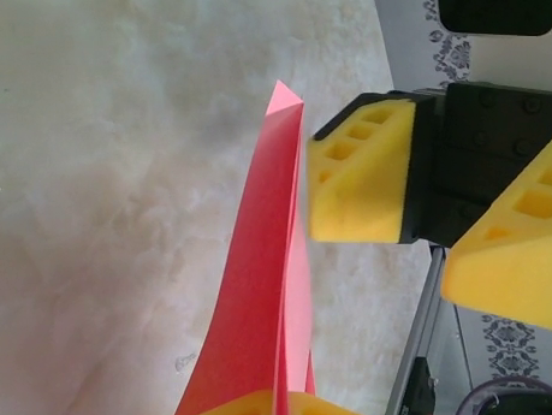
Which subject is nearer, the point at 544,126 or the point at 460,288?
the point at 460,288

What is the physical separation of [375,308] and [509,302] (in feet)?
1.073

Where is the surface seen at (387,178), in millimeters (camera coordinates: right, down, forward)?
(39, -10, 166)

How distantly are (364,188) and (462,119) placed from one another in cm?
4.6

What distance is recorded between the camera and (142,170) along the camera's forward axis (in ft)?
0.651

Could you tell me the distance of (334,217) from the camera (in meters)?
0.151

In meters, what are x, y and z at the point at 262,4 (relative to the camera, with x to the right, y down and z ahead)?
(-0.008, -0.126, 0.304)

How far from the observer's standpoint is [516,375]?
73.6 cm

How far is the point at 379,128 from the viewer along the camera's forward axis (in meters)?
0.160

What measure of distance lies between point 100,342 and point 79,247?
0.116 feet

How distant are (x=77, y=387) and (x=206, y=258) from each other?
0.085 meters

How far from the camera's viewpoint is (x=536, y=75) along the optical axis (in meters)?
0.160

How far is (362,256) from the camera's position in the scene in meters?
0.406

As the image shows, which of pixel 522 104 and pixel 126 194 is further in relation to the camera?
pixel 126 194

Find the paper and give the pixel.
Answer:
(260, 274)

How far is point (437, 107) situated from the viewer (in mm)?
176

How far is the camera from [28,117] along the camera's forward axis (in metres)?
0.157

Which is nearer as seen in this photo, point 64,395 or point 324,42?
point 64,395
